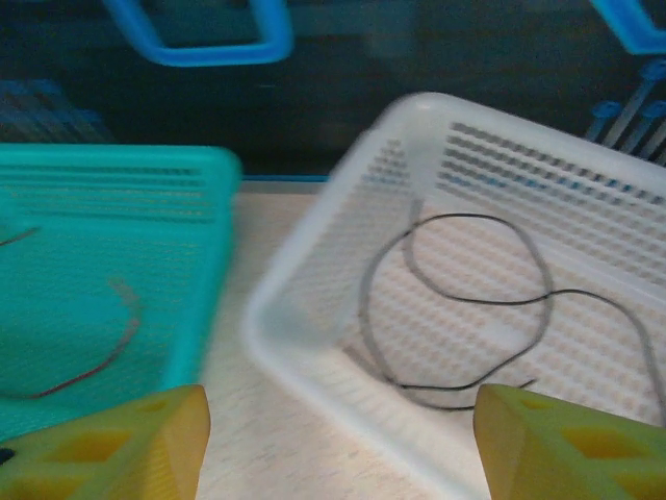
To center on the white basket @ (586, 200), the arm must translate right.
The arm's lateral step to align the jaws with the teal basket @ (137, 216) is 21.8 cm to the left.
Measured along the approach axis, the fingertips are short of the teal basket @ (137, 216) by 34.7 cm.
